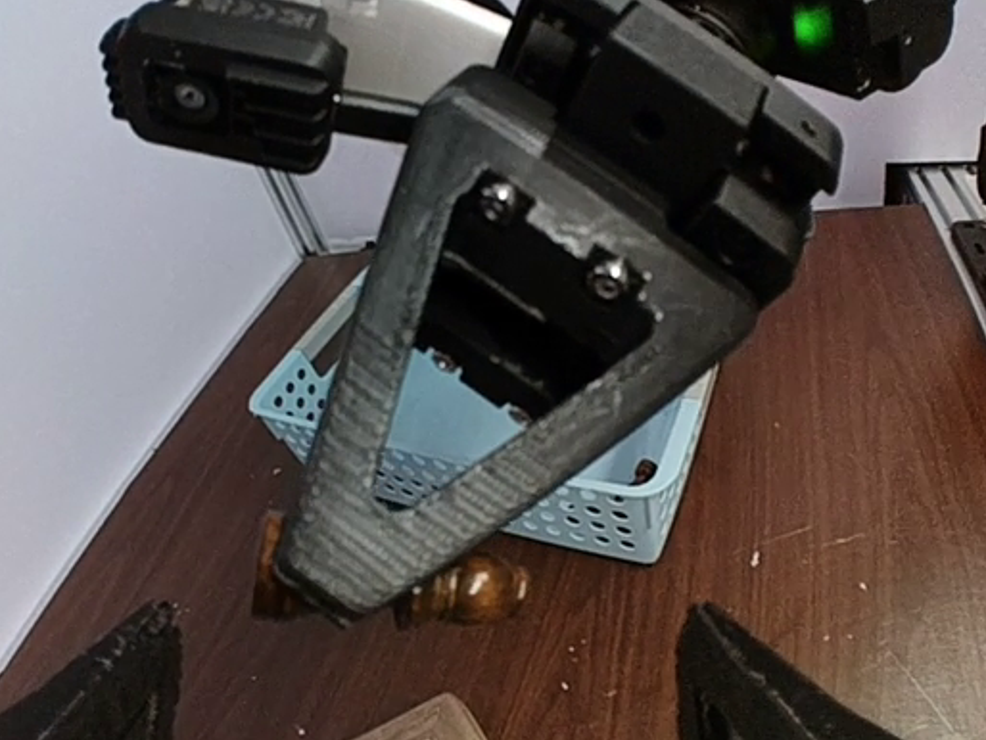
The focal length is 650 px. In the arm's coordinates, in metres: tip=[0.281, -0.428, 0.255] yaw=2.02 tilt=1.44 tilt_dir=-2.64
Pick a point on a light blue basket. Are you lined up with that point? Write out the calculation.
Light blue basket: at (447, 426)
Spot straight below the gripper: (431, 645)
Offset right in the picture ≈ -0.068 m (as if seen from straight overhead; perspective puts the point's pixel right of the landing spot)
Offset up in the picture ≈ 0.307 m
Picture right, in the arm's axes = (cos(yaw), sin(yaw)) = (cos(2.02), sin(2.02)) = (-0.434, 0.901)
Picture up, in the arm's axes = (-sin(yaw), cos(yaw)) = (-0.901, -0.434)
Move = offset right × picture right + offset up × picture up = -0.068 × (-0.434, 0.901) + 0.307 × (-0.901, -0.434) = (-0.247, -0.195) m
Target = tip + move = (0.281, -0.428) + (-0.247, -0.195) = (0.034, -0.623) m
Length of the move = √((-0.247)² + (-0.195)²) = 0.315 m
Lined up (within 0.02 m)? 0.315 ≥ 0.02, so no
